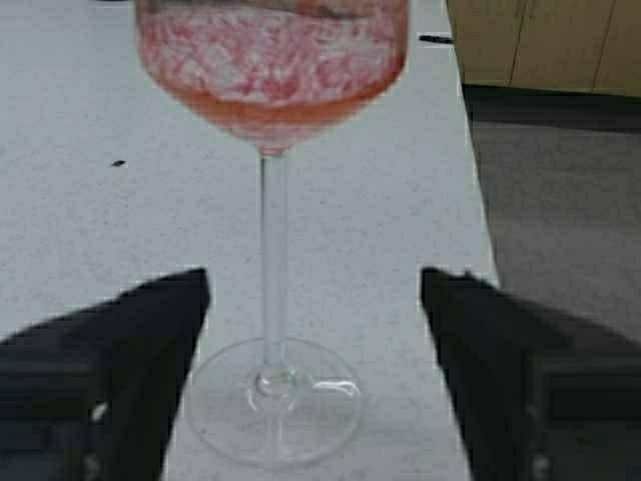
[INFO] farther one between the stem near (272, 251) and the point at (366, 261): the point at (366, 261)
